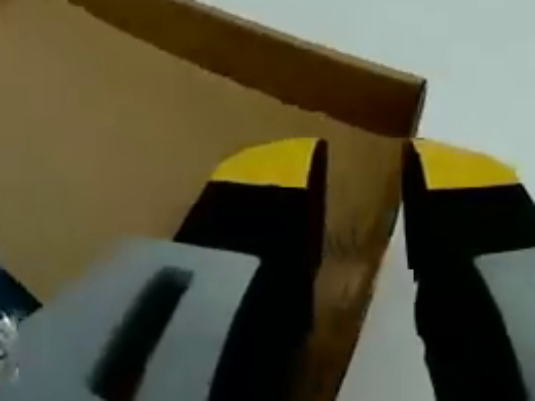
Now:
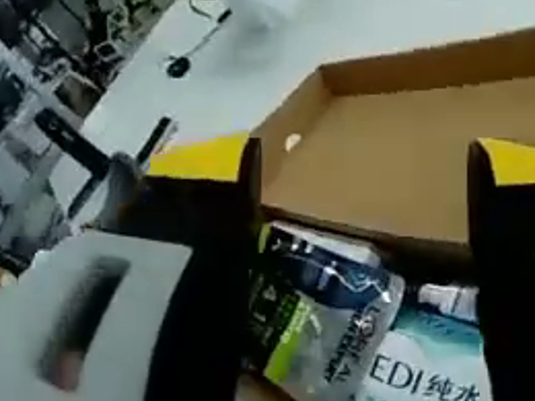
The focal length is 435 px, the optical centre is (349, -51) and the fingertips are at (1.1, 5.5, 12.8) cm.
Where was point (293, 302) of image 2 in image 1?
out of view
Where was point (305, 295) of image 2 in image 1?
out of view
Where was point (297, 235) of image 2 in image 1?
out of view
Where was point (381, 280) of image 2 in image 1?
[1, 300]
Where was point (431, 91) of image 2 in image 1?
[114, 28]
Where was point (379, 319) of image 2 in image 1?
[8, 346]
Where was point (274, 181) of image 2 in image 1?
out of view
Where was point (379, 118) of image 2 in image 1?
[53, 31]
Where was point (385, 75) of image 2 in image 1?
out of view
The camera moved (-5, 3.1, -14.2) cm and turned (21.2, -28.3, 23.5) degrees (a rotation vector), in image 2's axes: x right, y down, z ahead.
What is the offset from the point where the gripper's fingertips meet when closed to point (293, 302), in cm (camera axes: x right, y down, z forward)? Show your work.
In image 1: out of view, so can't triangulate
Estimated depth: about 23.4 cm
Right of the camera: about -4.0 cm
Down from the camera: about 25.5 cm
Offset = (right, down, depth) - fingertips = (-4.0, 25.5, 23.4) - (1.1, 5.5, 12.8) = (-5.1, 20.0, 10.6) cm
Between the fingers? no
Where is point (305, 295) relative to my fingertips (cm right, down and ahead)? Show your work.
In image 1: out of view, so can't triangulate
Estimated depth: about 23.4 cm
Right of the camera: about -3.1 cm
Down from the camera: about 24.5 cm
Offset = (right, down, depth) - fingertips = (-3.1, 24.5, 23.4) - (1.1, 5.5, 12.8) = (-4.2, 19.0, 10.6) cm
Between the fingers? no
